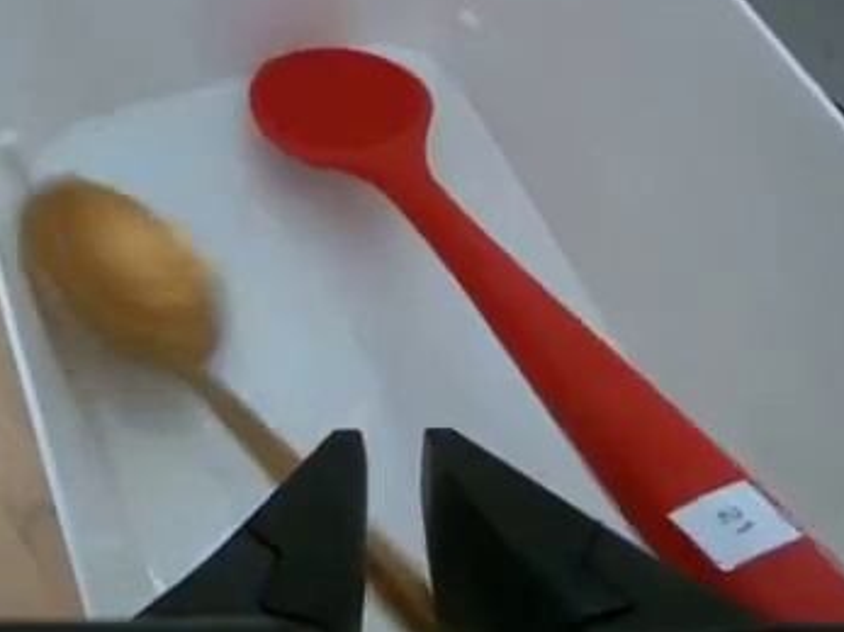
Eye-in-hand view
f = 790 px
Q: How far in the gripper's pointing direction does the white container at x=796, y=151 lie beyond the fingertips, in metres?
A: 0.041 metres.
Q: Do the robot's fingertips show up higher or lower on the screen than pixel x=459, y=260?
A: Lower.
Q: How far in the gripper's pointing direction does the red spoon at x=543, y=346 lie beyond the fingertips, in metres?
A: 0.022 metres.
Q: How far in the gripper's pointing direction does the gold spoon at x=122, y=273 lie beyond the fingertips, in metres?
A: 0.063 metres.
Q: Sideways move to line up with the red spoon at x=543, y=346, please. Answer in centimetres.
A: Right: 2.6 centimetres.
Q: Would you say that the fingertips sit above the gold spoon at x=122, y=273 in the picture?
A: No.
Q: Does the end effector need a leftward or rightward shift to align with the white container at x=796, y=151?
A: Right.
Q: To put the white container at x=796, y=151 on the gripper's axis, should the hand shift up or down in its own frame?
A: Up.
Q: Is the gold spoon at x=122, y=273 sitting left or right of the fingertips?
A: Left.
